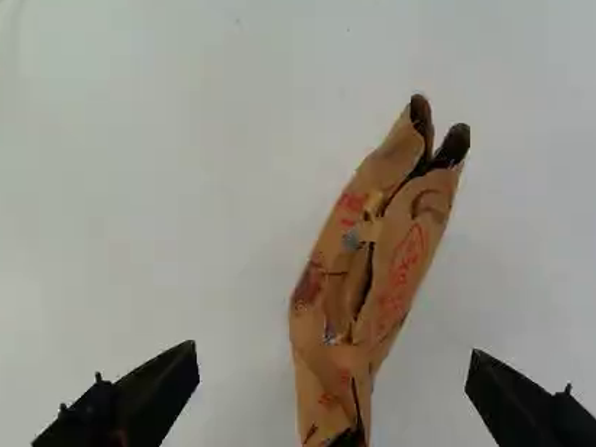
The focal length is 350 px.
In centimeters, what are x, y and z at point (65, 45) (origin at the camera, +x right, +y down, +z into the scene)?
(-41.3, -31.2, 70.9)

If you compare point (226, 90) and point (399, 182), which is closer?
point (399, 182)

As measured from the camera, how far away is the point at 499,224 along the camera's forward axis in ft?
2.016

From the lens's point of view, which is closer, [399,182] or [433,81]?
[399,182]

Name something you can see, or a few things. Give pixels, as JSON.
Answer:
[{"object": "crumpled brown paper grocery bag", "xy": [399, 258]}]

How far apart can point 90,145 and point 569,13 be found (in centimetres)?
89.7

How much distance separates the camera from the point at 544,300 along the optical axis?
1.953 ft

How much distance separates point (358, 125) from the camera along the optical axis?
0.652 metres

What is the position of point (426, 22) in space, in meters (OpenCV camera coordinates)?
(0.228, -0.351, 0.651)

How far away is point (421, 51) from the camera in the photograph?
649 mm

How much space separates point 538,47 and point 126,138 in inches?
29.98

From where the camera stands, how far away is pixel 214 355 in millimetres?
652

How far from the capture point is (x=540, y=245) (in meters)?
0.605

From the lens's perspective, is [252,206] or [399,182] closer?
[399,182]

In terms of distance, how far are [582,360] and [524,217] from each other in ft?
0.989

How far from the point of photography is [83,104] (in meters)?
0.700

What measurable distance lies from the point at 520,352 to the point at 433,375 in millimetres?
172

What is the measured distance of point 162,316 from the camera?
26.19 inches
